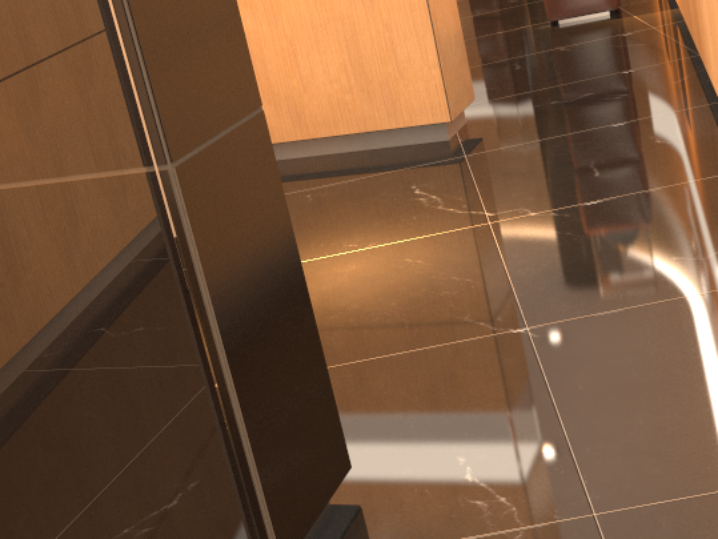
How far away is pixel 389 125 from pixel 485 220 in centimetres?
139

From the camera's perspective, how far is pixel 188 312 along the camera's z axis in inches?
87.4

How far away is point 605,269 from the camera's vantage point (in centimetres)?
373

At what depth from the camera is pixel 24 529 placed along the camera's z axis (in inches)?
62.3

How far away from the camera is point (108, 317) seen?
74.7 inches

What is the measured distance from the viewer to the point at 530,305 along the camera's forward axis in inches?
141

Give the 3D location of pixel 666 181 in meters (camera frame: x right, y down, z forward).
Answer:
(1.14, -0.33, 4.39)

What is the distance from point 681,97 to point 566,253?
1.88 metres

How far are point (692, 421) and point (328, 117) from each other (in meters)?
3.32

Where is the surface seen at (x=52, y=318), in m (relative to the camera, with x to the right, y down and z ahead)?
(-0.45, 0.07, 1.72)

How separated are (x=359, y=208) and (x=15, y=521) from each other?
3442 mm

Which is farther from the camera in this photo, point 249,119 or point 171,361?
point 249,119

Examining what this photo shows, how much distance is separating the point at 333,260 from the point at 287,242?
1.81 meters

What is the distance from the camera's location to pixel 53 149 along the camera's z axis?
1.79m

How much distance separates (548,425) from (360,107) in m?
3.06

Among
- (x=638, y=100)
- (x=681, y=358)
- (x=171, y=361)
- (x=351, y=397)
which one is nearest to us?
(x=171, y=361)

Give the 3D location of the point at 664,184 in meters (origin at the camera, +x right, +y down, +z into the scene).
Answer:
(1.12, -0.32, 4.37)

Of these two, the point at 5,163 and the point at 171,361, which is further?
the point at 171,361

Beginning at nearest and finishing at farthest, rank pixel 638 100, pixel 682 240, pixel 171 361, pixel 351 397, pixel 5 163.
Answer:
pixel 5 163 → pixel 171 361 → pixel 351 397 → pixel 682 240 → pixel 638 100

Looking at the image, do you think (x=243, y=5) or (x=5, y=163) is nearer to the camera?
(x=5, y=163)

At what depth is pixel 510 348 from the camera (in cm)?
334

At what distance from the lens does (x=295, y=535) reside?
2.51m

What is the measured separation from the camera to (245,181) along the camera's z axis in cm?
241
